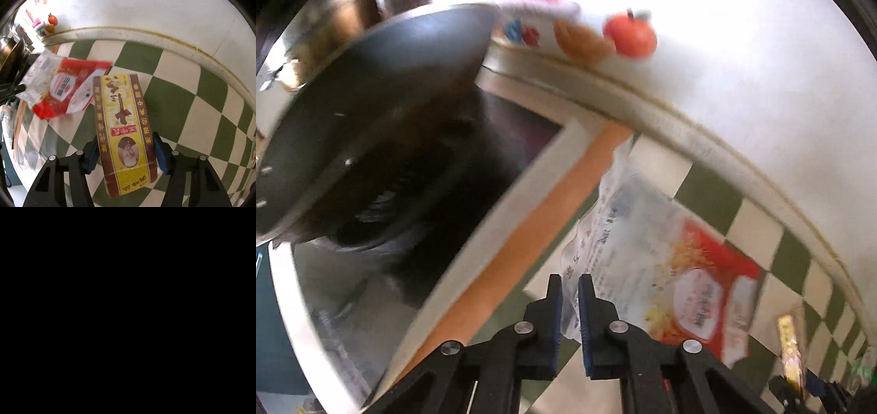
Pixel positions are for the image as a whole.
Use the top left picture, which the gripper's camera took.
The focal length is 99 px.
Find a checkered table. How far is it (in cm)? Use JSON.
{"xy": [183, 115], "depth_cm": 12.9}
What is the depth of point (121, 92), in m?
0.110
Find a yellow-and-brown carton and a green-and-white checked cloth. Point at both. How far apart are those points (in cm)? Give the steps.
Yellow-and-brown carton: pixel (125, 127), depth ≈ 9.9 cm
Green-and-white checked cloth: pixel (183, 98), depth ≈ 13.4 cm
Offset in the image plane ≈ 9.6 cm
Depth offset = 13.4 − 9.9 = 3.5 cm
Total distance = √(offset in the image plane² + depth offset²) = √(9.6² + 3.5²) = 10.2 cm
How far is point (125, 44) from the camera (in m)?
0.171
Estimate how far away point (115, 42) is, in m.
0.179
